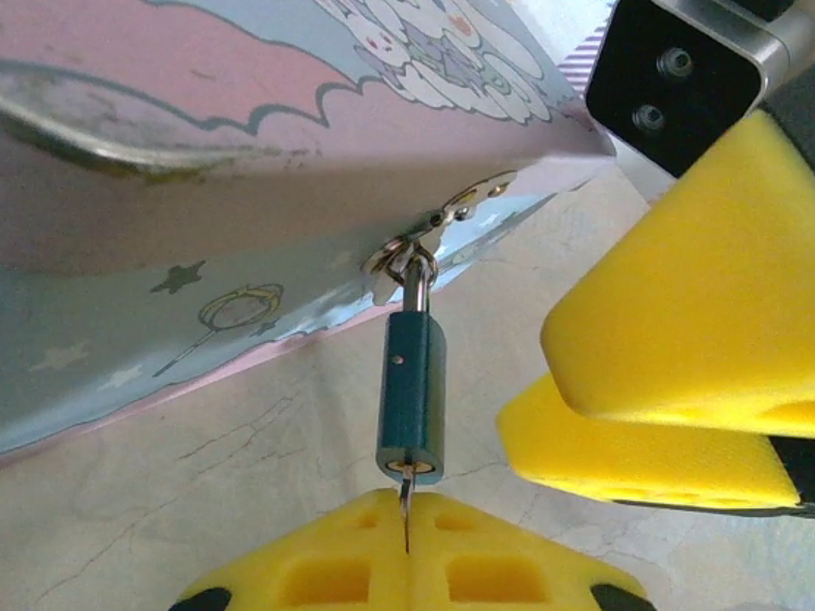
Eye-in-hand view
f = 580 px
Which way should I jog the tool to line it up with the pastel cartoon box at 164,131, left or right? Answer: Left.
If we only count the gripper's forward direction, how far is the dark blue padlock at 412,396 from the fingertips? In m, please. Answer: 0.008m.
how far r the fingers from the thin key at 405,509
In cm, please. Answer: 1.1cm.
